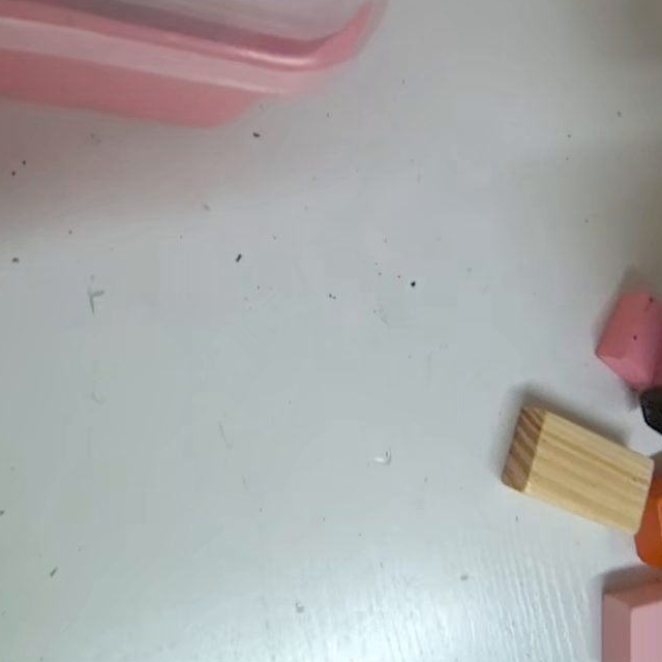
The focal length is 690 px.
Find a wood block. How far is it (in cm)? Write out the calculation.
Pixel: (568, 465)
Opposite edges: (564, 509), (594, 433)
Apparent size = sqrt((594 - 564)^2 + (509 - 433)^2) = 82 px
True size ≈ 2.9 cm
Depth = focal length * true size / apparent size = 690 * 2.9 / 82 = 24.4 cm
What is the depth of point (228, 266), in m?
0.214
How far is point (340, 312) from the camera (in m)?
0.231
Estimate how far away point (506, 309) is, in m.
0.260
